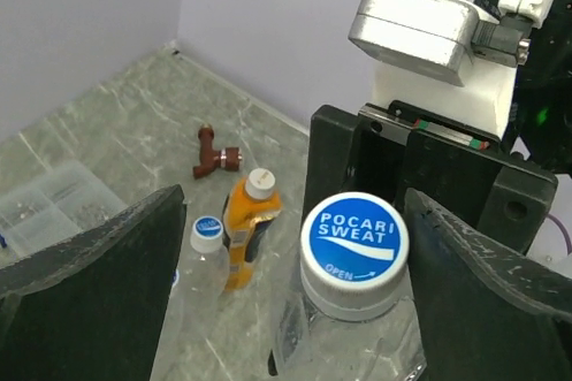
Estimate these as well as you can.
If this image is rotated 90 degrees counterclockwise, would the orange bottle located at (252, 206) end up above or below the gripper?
below
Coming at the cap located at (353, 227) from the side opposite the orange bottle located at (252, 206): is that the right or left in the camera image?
right
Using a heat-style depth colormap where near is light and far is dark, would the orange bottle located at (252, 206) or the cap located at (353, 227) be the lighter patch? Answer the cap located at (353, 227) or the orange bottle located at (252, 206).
the cap
